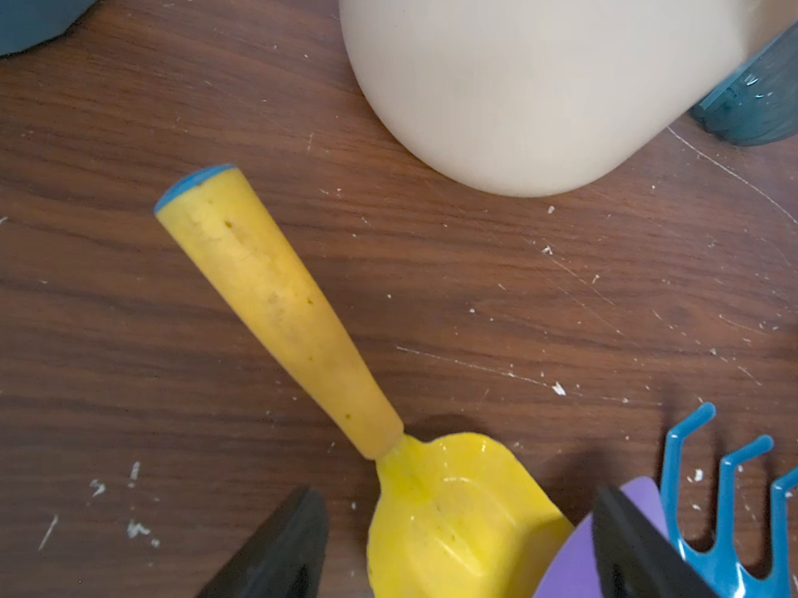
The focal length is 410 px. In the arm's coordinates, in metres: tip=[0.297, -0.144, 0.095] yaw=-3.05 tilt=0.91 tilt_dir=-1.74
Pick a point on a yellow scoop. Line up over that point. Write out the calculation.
Yellow scoop: pixel (457, 518)
Going straight down, the gripper lands at: (399, 476)
Gap right in the picture ≈ 0.024 m
Gap up in the picture ≈ -0.014 m
Picture right, in the arm's axes = (cos(yaw), sin(yaw)) = (cos(-3.05), sin(-3.05)) = (-0.996, -0.091)
Picture up, in the arm's axes = (-sin(yaw), cos(yaw)) = (0.091, -0.996)
Move = gap right * picture right + gap up * picture up = 0.024 * (-0.996, -0.091) + (-0.014) * (0.091, -0.996) = (-0.025, 0.012) m
New position = tip + move = (0.297, -0.144) + (-0.025, 0.012) = (0.272, -0.132) m
Length of the move = sqrt((-0.025)^2 + 0.012^2) = 0.028 m
Already lined up (within 0.02 m)? 0.028 >= 0.02, so no
